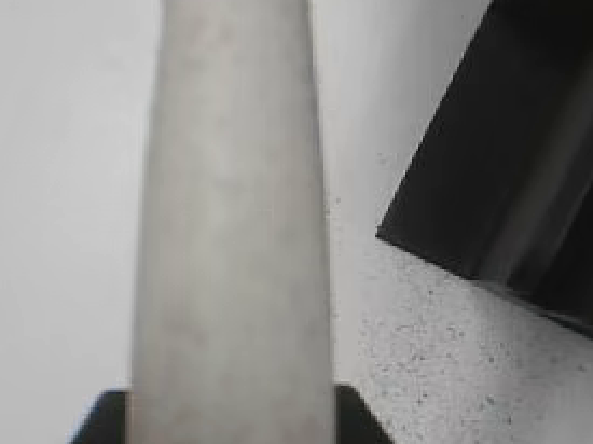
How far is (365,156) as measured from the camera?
1.039ft

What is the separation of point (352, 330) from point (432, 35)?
0.09 metres

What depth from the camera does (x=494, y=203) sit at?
0.31 m

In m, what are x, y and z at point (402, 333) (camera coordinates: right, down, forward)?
(0.031, 0.033, 0.312)

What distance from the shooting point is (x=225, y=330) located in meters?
0.08

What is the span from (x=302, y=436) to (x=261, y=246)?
0.01 metres

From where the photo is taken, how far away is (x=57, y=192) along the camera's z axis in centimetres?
32.7

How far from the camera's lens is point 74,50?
1.078ft

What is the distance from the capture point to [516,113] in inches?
12.13

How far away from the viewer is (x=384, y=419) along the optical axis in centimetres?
31.2

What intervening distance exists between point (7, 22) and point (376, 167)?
12.5 centimetres

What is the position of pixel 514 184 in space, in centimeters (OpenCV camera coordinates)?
(6.2, -1.1, 30.5)

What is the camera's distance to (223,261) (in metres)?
0.08

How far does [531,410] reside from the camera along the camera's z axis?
12.09 inches

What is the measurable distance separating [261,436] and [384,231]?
0.759ft

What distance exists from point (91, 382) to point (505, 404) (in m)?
0.12

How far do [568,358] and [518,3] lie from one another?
0.336 ft

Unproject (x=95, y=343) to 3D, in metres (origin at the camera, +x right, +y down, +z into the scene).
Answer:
(-0.062, 0.038, 0.324)
